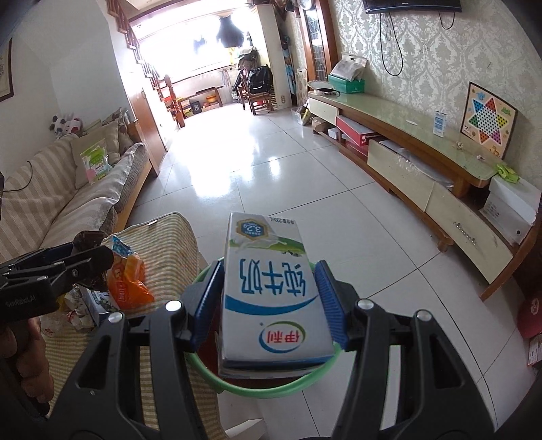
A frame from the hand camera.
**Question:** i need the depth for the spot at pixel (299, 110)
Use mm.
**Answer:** 2073 millimetres

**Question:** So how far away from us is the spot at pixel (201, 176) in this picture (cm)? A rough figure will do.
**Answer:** 158 centimetres

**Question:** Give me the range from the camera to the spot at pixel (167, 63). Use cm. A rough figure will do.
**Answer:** 290 centimetres

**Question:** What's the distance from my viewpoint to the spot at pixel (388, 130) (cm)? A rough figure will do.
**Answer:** 86 centimetres

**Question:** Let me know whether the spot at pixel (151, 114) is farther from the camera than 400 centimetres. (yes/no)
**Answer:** no

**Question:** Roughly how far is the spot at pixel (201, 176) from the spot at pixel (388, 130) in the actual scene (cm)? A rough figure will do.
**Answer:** 134 centimetres

